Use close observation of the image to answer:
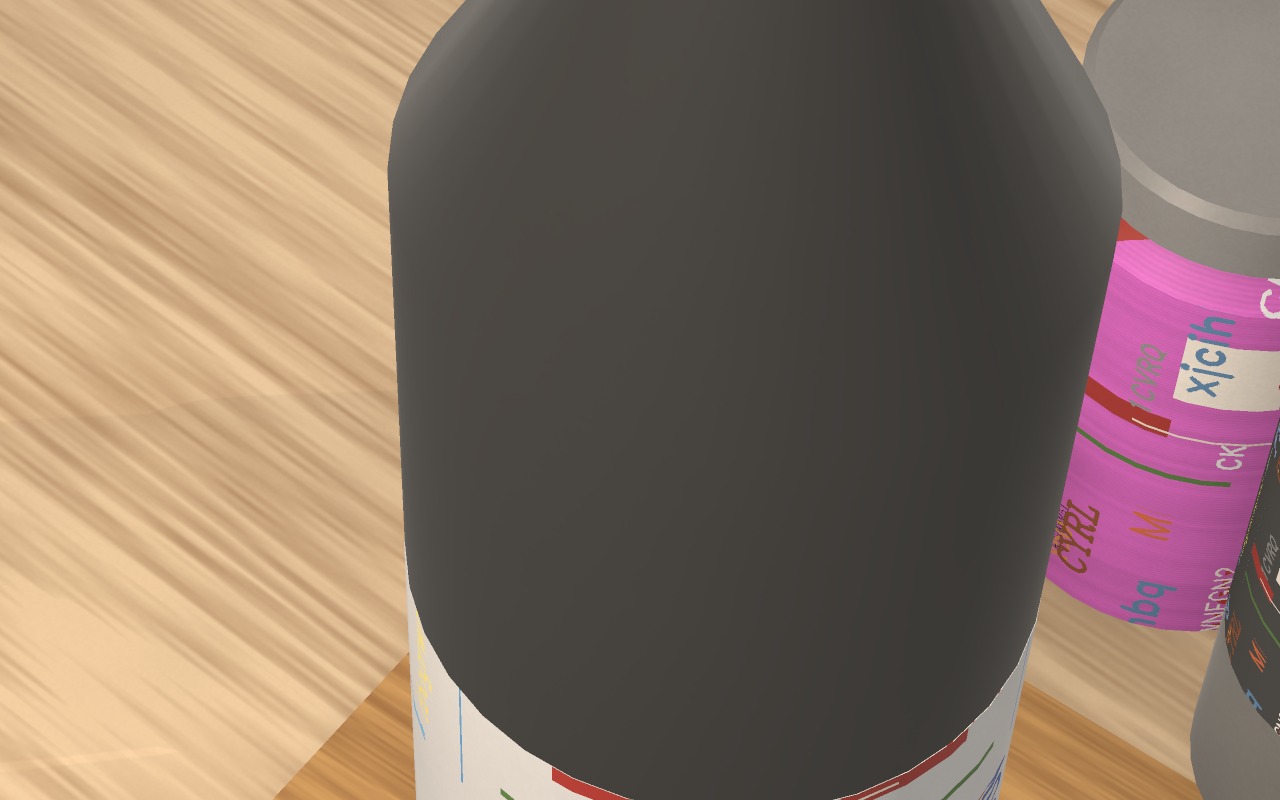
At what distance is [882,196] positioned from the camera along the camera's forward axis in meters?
0.38

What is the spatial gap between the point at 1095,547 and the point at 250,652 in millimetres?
159

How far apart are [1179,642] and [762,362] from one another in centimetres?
29.1

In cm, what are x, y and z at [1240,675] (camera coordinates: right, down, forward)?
(10.4, 4.8, 59.9)

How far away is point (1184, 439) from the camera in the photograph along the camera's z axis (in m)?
0.60

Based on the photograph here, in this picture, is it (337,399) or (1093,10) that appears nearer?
(337,399)

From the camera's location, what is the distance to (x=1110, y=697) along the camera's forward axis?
0.65 metres

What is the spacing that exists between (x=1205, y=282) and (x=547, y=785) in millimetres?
174

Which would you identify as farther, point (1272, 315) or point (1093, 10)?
point (1093, 10)

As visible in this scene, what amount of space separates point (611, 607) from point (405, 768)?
22.2 centimetres

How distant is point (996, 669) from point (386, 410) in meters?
0.25

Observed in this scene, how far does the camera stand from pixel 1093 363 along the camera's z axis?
60.3 cm

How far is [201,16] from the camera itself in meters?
0.75

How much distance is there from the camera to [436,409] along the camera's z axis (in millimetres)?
416

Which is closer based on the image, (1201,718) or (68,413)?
(1201,718)

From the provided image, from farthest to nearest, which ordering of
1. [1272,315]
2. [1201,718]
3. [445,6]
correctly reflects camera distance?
[445,6] → [1201,718] → [1272,315]

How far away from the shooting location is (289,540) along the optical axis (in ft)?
2.18

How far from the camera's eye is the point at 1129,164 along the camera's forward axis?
0.57m

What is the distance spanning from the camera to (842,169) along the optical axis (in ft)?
1.23

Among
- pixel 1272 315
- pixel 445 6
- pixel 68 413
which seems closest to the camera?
pixel 1272 315

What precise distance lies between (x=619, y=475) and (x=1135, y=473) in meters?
0.24

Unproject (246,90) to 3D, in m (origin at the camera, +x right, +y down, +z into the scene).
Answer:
(-0.083, -0.066, 0.734)

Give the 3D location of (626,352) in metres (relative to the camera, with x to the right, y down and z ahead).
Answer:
(-0.002, -0.005, 0.385)
